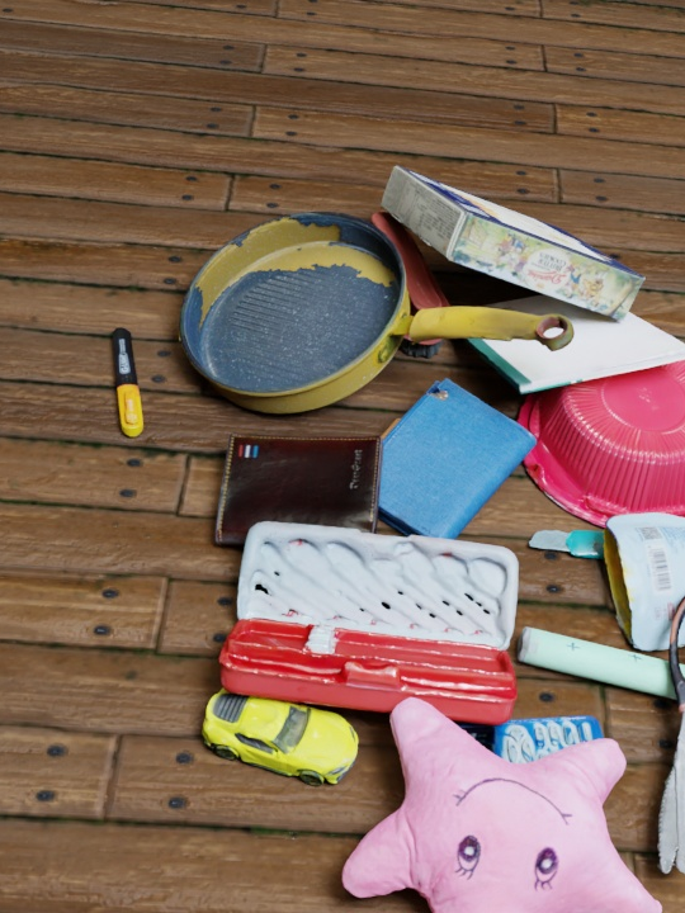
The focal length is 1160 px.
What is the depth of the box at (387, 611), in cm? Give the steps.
Opposite edges: (219, 654), (517, 688)
Real span ≈ 21.0 cm
Apparent span = √((517 - 219)² + (688 - 654)²) = 300 px
Distance = focal length × real span / apparent span = 1160 × 21.0 / 300 = 81.2 cm
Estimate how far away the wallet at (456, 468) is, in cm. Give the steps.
Opposite edges: (490, 406), (387, 524)
Real span ≈ 12.6 cm
Apparent span = √((490 - 387)² + (524 - 406)²) = 157 px
Distance = focal length × real span / apparent span = 1160 × 12.6 / 157 = 93.1 cm
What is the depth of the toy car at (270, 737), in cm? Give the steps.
Opposite edges: (202, 721), (357, 755)
Real span ≈ 10.6 cm
Apparent span = √((357 - 202)² + (755 - 721)²) = 159 px
Distance = focal length × real span / apparent span = 1160 × 10.6 / 159 = 77.3 cm
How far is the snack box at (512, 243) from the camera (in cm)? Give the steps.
Opposite edges: (382, 196), (637, 294)
Real span ≈ 23.9 cm
Apparent span = √((637 - 382)² + (294 - 196)²) = 273 px
Distance = focal length × real span / apparent span = 1160 × 23.9 / 273 = 101.6 cm
